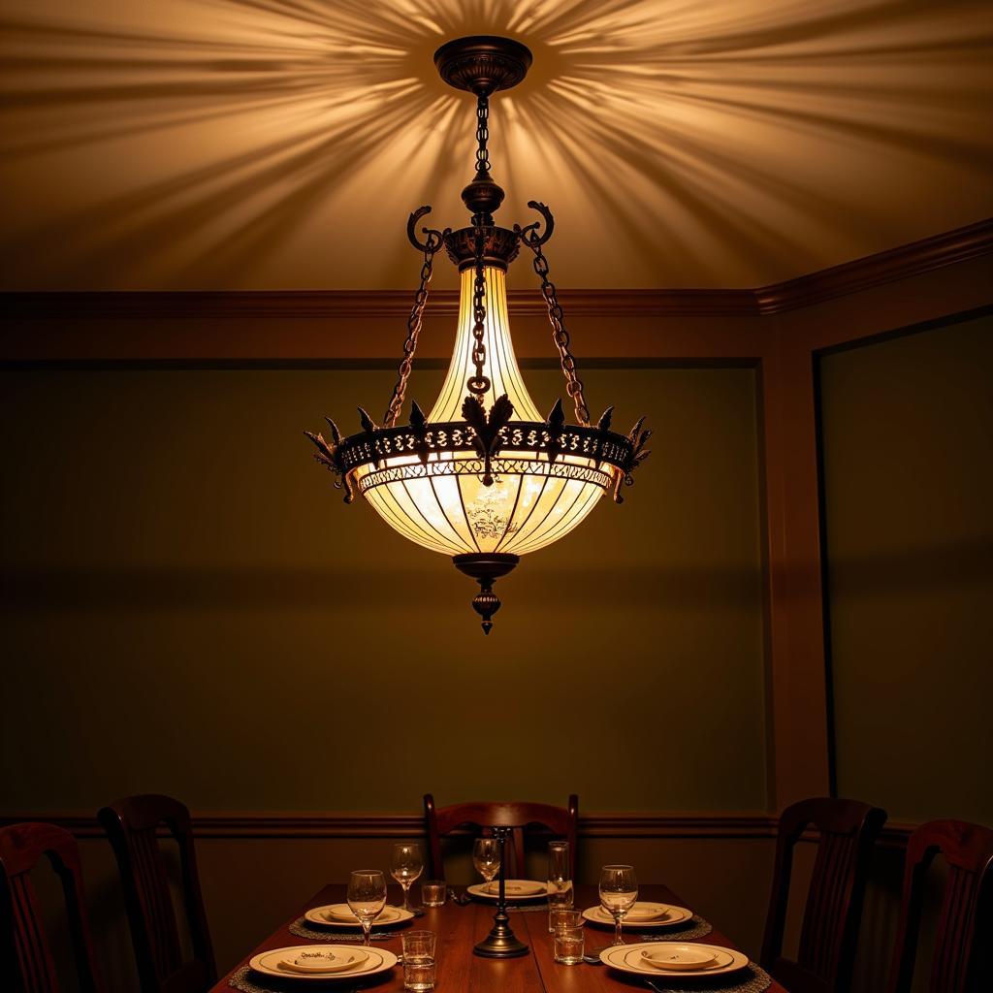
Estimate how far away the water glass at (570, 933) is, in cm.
213.5
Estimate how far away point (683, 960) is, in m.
2.04
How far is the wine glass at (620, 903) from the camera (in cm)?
210.9
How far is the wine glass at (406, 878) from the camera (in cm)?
241.8
